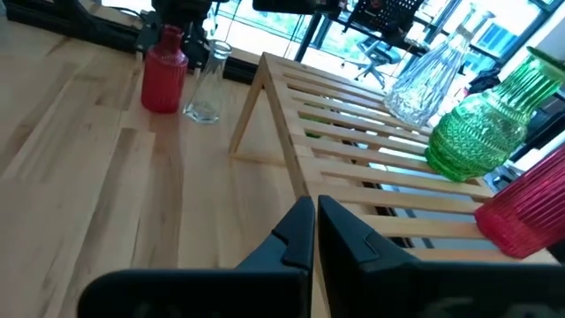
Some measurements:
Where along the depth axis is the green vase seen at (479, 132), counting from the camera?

26.4 cm

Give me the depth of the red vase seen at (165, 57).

41.1 cm

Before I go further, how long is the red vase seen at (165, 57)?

12.8 cm

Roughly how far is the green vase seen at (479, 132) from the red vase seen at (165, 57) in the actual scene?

40.4 cm

